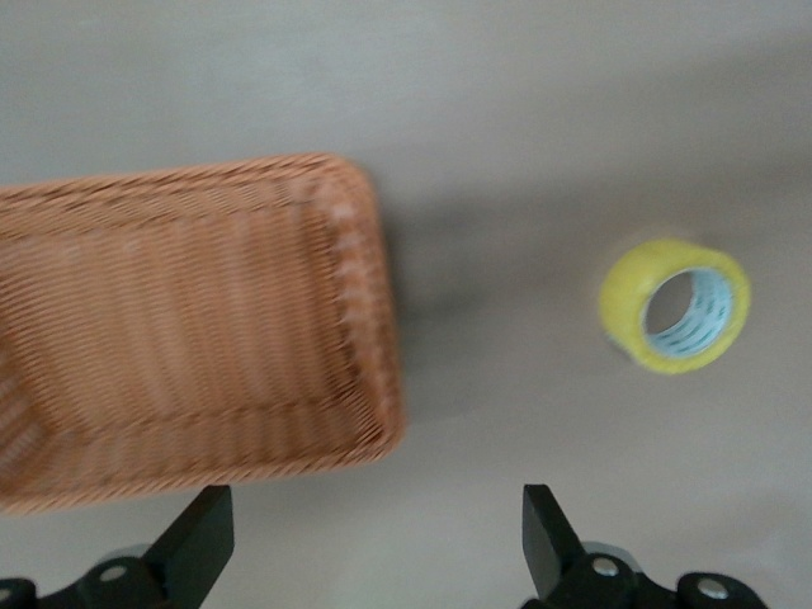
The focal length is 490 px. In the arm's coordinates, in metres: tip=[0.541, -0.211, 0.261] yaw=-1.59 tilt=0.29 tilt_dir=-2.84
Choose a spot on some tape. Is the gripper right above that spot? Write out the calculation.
Tape: at (712, 322)
Spot straight below the gripper: (367, 294)
Error right in the picture ≈ 0.296 m
Error up in the picture ≈ -0.049 m
Picture right, in the arm's axes = (cos(yaw), sin(yaw)) = (cos(-1.59), sin(-1.59)) = (-0.019, -1.000)
Picture up, in the arm's axes = (-sin(yaw), cos(yaw)) = (1.000, -0.019)
Move = error right × picture right + error up × picture up = 0.296 × (-0.019, -1.000) + (-0.049) × (1.000, -0.019) = (-0.055, -0.295) m
Target = tip + move = (0.541, -0.211) + (-0.055, -0.295) = (0.486, -0.506) m
Distance to move = √((-0.055)² + (-0.295)²) = 0.300 m
Lined up (within 0.02 m)? 0.300 ≥ 0.02, so no
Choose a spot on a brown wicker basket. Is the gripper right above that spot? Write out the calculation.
Brown wicker basket: at (198, 324)
Spot straight below the gripper: (367, 294)
Error right in the picture ≈ -0.142 m
Error up in the picture ≈ -0.038 m
Picture right, in the arm's axes = (cos(yaw), sin(yaw)) = (cos(-1.59), sin(-1.59)) = (-0.019, -1.000)
Picture up, in the arm's axes = (-sin(yaw), cos(yaw)) = (1.000, -0.019)
Move = error right × picture right + error up × picture up = -0.142 × (-0.019, -1.000) + (-0.038) × (1.000, -0.019) = (-0.035, 0.143) m
Target = tip + move = (0.541, -0.211) + (-0.035, 0.143) = (0.506, -0.068) m
Distance to move = √((-0.035)² + 0.143²) = 0.147 m
Lined up (within 0.02 m)? 0.147 ≥ 0.02, so no
